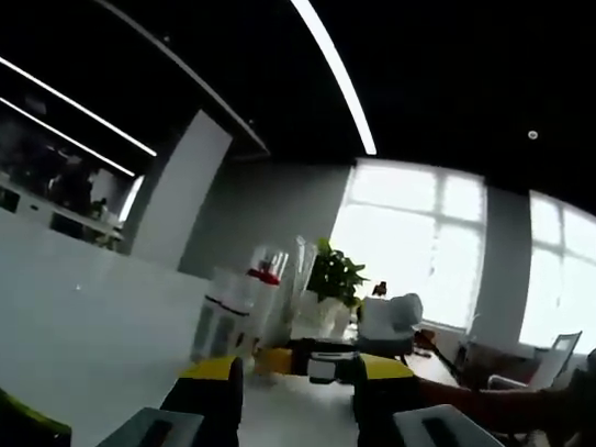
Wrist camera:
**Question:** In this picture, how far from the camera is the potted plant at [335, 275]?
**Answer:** 0.97 m

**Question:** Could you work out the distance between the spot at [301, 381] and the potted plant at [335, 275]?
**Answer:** 0.71 m

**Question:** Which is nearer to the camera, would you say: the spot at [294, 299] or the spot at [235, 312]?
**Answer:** the spot at [235, 312]

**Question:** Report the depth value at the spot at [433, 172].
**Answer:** 2.36 m

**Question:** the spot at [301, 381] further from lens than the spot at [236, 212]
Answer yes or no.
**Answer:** no

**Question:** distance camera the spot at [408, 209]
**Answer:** 2.34 m

